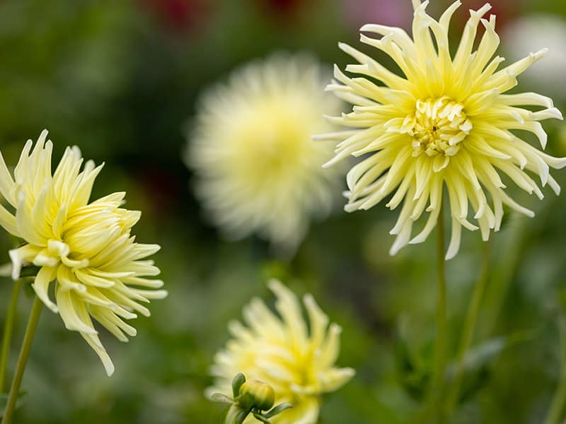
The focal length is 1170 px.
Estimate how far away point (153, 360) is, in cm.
99.0
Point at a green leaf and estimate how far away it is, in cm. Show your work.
Position in the image: (483, 362)
Edge pixels: (458, 399), (531, 331)
Span in the image = √((531 − 458)² + (399 − 331)²) = 100 px
Actual span ≈ 7.0 cm
Depth = focal length × actual span ÷ span in the image = 1170 × 7.0 ÷ 100 = 81.9 cm
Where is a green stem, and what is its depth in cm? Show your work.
Position in the image: (468, 330)
Edge pixels: (448, 416), (488, 241)
Span in the image = √((488 − 448)² + (416 − 241)²) = 180 px
Actual span ≈ 12.0 cm
Depth = focal length × actual span ÷ span in the image = 1170 × 12.0 ÷ 180 = 78.0 cm
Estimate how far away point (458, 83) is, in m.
0.702
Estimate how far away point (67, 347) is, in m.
1.126
